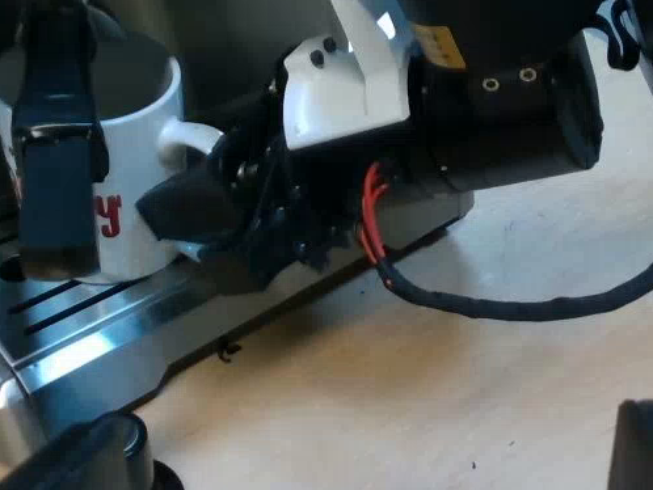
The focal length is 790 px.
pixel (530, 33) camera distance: 231 mm
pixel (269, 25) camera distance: 487 mm
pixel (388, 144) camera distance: 284 mm
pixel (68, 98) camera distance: 256 mm
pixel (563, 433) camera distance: 414 mm
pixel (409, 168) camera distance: 289 mm
